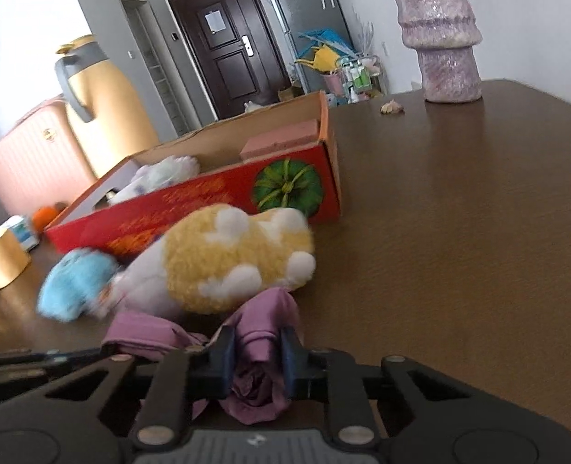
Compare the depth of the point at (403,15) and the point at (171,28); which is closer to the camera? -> The point at (403,15).
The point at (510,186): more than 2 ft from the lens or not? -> No.
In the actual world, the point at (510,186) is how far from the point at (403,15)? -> 1.2 ft.
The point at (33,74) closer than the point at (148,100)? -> Yes.
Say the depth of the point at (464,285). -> 0.6 ft.
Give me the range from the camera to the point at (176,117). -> 12.2 ft.
